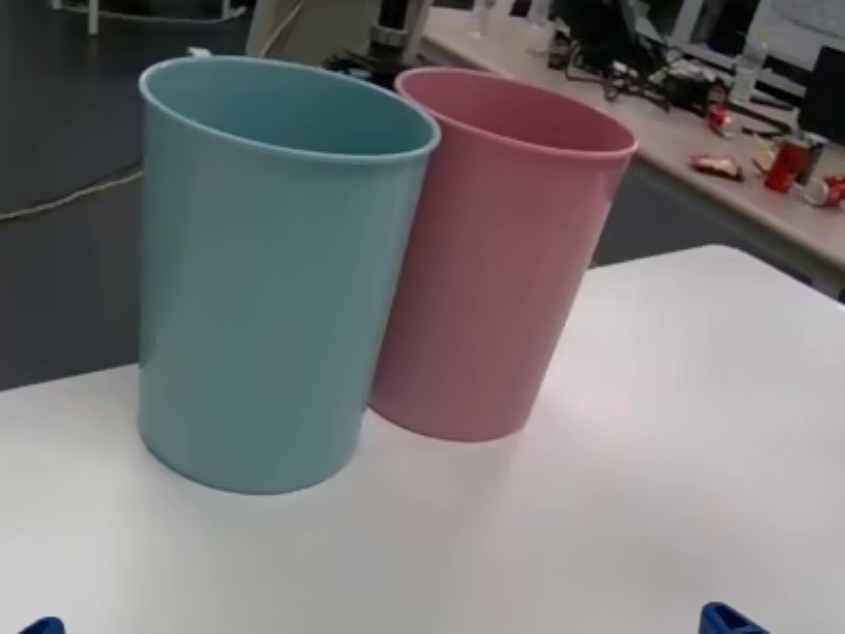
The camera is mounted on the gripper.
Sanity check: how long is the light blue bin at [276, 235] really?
It comes to about 10.4 in.
